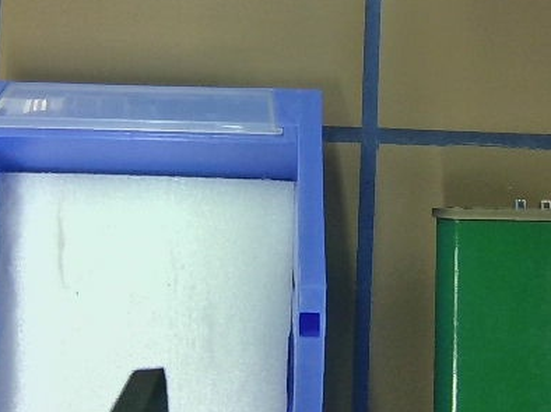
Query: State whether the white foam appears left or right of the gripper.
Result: left
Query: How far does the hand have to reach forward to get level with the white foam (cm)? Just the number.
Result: 20.8
